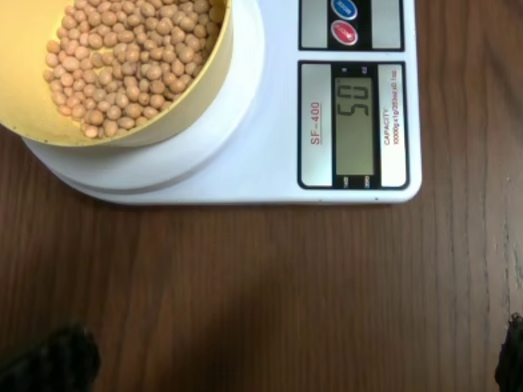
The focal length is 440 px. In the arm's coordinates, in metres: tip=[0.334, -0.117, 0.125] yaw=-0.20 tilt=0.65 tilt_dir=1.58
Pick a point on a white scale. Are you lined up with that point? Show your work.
White scale: at (270, 143)
Spot straight below the gripper: (336, 308)
Offset right in the image ~ -0.032 m
Offset up in the image ~ 0.081 m
Image right, in the arm's axes = (cos(yaw), sin(yaw)) = (cos(-0.20), sin(-0.20)) = (0.980, -0.199)
Image up, in the arm's axes = (-sin(yaw), cos(yaw)) = (0.199, 0.980)
Move = offset right * image right + offset up * image up = -0.032 * (0.980, -0.199) + 0.081 * (0.199, 0.980) = (-0.015, 0.086) m
Target = tip + move = (0.334, -0.117) + (-0.015, 0.086) = (0.319, -0.031) m
Distance to move = sqrt((-0.015)**2 + 0.086**2) = 0.087 m
Lined up (within 0.02 m)? 0.087 >= 0.02, so no
